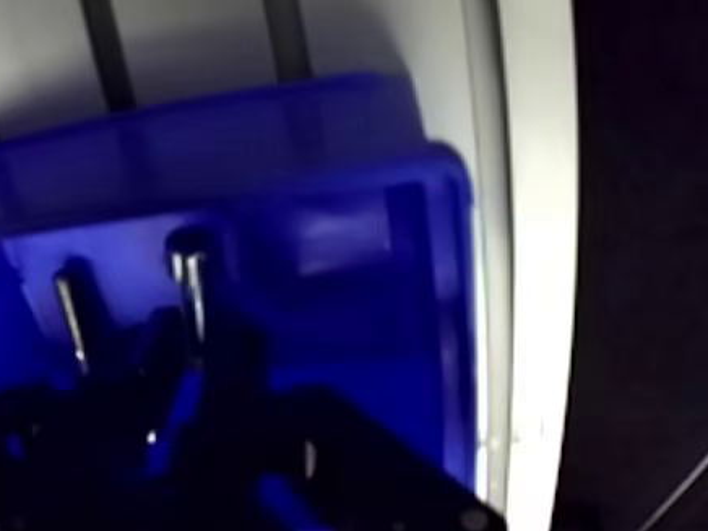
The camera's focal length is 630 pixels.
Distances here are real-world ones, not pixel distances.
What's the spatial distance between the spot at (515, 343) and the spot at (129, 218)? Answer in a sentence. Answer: A straight line from the spot at (515, 343) to the spot at (129, 218) would be 13.8 centimeters long.
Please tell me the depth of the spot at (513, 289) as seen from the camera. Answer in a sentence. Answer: The z-distance from the camera to the spot at (513, 289) is 19.0 centimeters.
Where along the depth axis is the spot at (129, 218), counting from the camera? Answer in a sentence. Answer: The range from the camera to the spot at (129, 218) is 9.9 centimeters.
